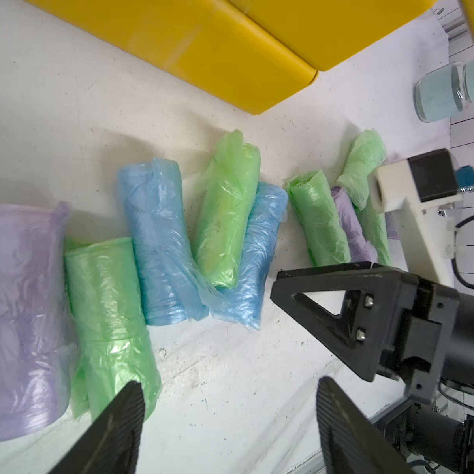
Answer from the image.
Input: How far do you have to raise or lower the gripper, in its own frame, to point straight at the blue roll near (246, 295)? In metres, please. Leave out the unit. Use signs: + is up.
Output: -0.038
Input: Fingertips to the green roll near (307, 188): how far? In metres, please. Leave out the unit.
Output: 0.208
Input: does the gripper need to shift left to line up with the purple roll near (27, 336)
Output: yes
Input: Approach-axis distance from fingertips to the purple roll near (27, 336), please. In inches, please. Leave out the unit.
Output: 1.2
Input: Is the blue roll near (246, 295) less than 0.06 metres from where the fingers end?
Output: no
